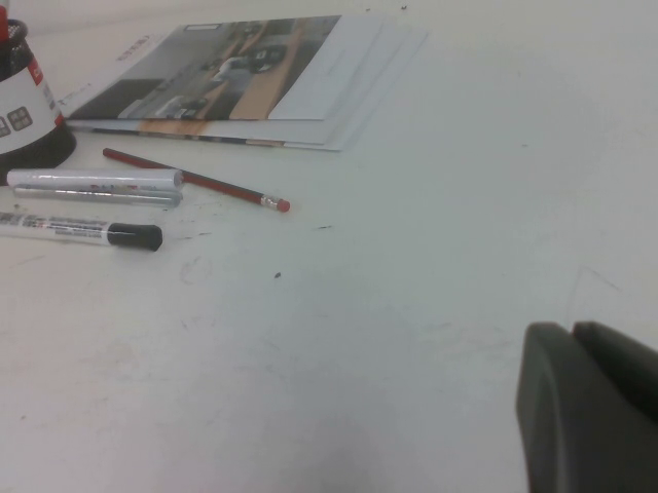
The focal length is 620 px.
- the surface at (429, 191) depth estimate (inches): 15.2
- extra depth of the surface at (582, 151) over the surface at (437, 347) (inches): 4.1
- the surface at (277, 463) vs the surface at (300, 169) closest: surface at (277, 463)
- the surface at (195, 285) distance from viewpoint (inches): 14.0
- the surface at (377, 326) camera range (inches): 12.1
